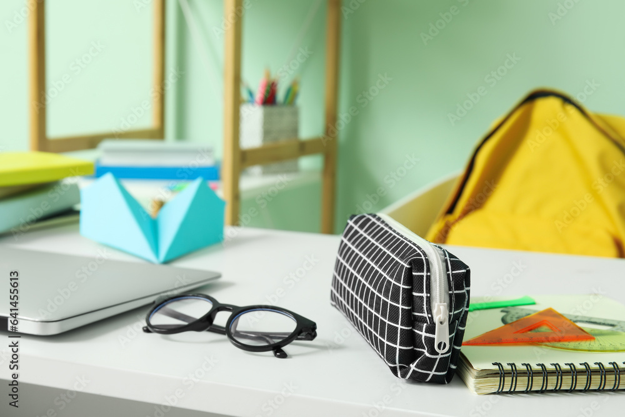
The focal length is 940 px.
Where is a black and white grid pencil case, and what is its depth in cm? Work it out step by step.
Location: (402, 296)
Endpoints: (352, 216), (452, 376)
Size in the image = sqrt((452 - 352)^2 + (376 - 216)^2) = 189 px
Actual size ≈ 12.6 cm
Distance from the camera = focal length * actual size / size in the image = 940 * 12.6 / 189 = 62.7 cm
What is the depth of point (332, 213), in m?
1.980
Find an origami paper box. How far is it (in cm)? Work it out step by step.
Location: (146, 231)
Endpoints: (80, 216), (222, 226)
Size in the image = sqrt((222 - 80)^2 + (226 - 216)^2) = 142 px
Actual size ≈ 13.6 cm
Distance from the camera = focal length * actual size / size in the image = 940 * 13.6 / 142 = 90.0 cm
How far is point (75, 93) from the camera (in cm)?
199.9
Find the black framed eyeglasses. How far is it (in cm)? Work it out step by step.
Location: (237, 325)
Endpoints: (149, 311), (315, 334)
Size in the image = sqrt((315 - 149)^2 + (334 - 311)^2) = 168 px
Actual size ≈ 12.4 cm
Distance from the camera = focal length * actual size / size in the image = 940 * 12.4 / 168 = 69.4 cm
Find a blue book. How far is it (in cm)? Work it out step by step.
Location: (159, 172)
Endpoints: (95, 170), (218, 174)
Size in the image = sqrt((218 - 95)^2 + (174 - 170)^2) = 123 px
Actual size ≈ 20.0 cm
Distance from the camera = focal length * actual size / size in the image = 940 * 20.0 / 123 = 152.8 cm
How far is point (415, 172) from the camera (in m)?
1.904
